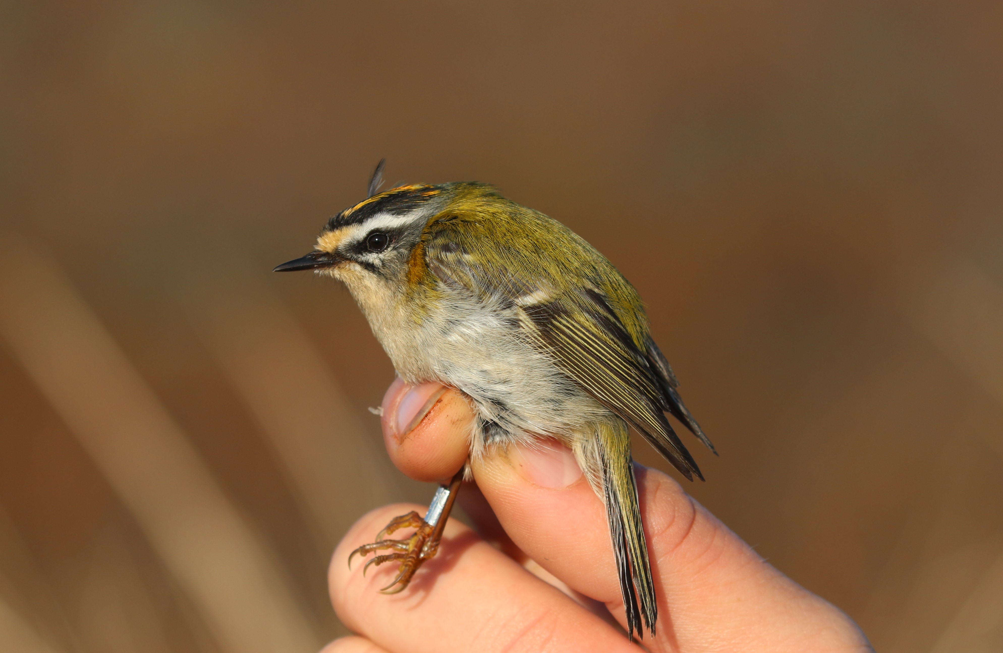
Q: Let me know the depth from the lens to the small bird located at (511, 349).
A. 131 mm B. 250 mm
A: A. 131 mm
